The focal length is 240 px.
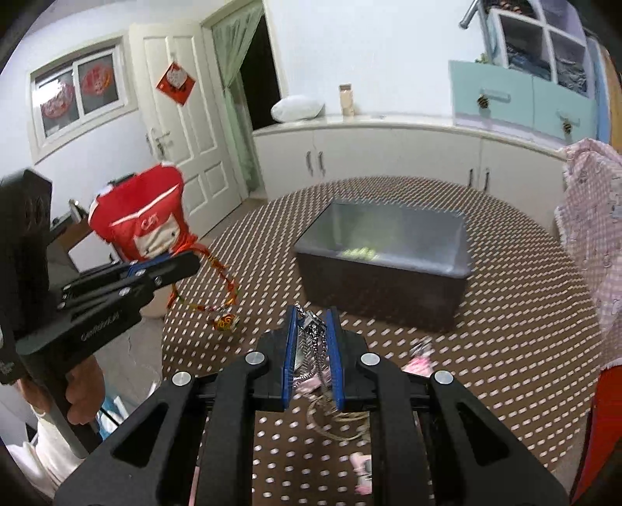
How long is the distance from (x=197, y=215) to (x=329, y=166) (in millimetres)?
1286

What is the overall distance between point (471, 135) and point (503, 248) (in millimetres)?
696

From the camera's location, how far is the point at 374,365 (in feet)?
0.234

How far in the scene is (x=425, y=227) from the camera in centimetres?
22.1

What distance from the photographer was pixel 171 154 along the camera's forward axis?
1480 millimetres

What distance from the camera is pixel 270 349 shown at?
0.274 feet

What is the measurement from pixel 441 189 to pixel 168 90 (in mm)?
1945

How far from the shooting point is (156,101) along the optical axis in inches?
47.61

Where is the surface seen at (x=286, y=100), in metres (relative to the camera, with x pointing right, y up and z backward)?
(-0.145, 0.929, -1.242)

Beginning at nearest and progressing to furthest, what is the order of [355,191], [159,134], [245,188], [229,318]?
[229,318], [355,191], [159,134], [245,188]

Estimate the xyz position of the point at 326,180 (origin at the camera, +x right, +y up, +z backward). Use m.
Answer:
(0.081, 0.362, -1.142)

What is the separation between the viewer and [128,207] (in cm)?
74.7

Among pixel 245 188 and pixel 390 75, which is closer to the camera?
pixel 390 75

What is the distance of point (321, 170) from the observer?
1.125 metres

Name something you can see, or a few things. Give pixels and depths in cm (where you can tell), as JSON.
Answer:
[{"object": "silver chain necklace", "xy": [311, 343]}, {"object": "pink checked cloth", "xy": [595, 218]}, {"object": "red cord bracelet", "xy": [229, 286]}, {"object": "dark rectangular box", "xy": [385, 269], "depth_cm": 16.3}]

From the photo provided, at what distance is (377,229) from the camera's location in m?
0.250

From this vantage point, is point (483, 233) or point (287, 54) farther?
point (287, 54)

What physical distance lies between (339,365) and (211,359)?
0.163 m
